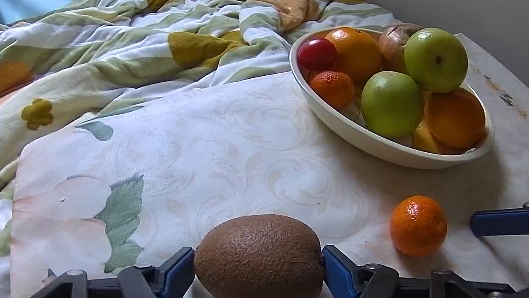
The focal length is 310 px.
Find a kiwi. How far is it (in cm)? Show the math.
Position in the image: (257, 263)
Endpoints: (195, 271), (319, 259)
Size in the image = sqrt((319 - 195)^2 + (271 - 259)^2) = 125 px
Real size ≈ 5.5 cm
Distance = focal length * real size / size in the image = 310 * 5.5 / 125 = 13.6 cm
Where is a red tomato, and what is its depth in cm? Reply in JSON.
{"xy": [317, 53], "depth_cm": 23.6}
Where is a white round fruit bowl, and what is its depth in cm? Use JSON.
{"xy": [392, 151], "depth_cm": 19.2}
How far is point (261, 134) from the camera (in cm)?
23.4
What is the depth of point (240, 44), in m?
0.611
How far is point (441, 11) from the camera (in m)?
0.830
